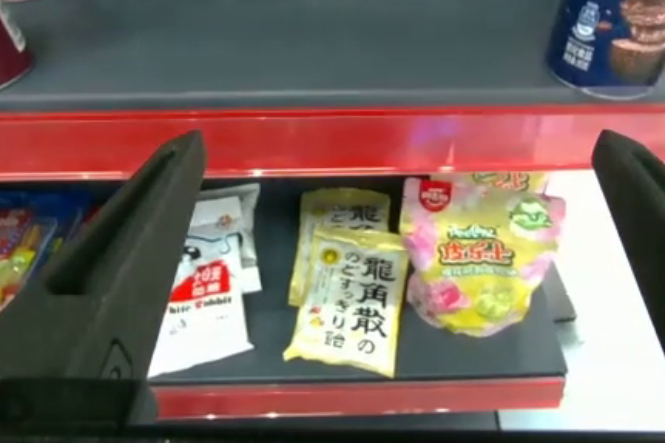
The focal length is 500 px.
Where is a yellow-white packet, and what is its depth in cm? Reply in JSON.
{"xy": [347, 326], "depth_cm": 63.4}
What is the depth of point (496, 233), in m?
0.564
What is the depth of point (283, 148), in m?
0.295
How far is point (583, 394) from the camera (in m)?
1.102
